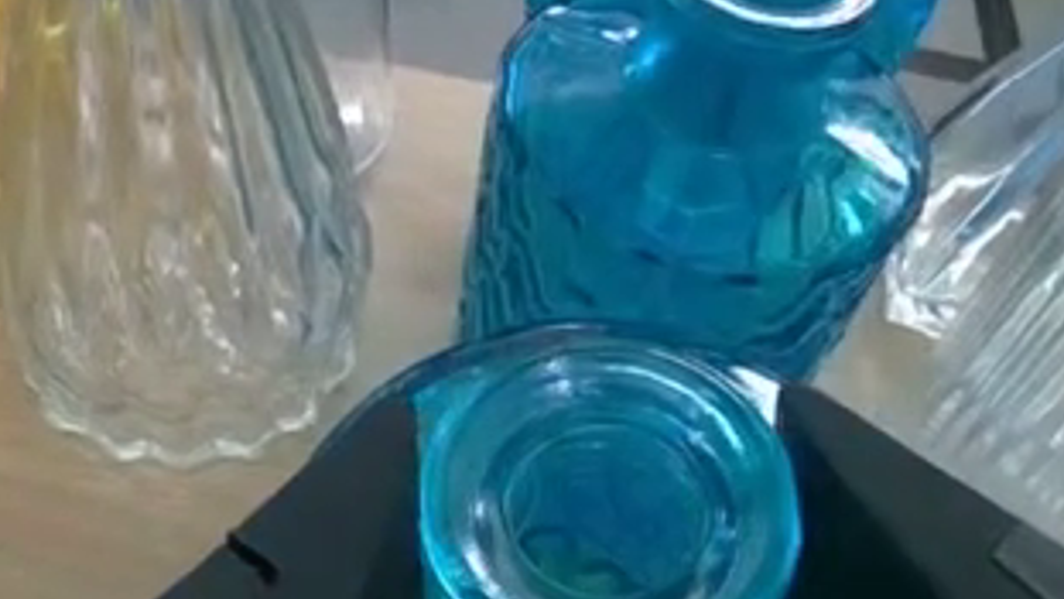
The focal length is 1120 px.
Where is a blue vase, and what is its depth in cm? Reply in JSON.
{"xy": [703, 176], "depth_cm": 15.0}
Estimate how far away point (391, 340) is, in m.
0.229
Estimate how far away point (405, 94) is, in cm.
27.8
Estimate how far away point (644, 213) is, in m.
0.148
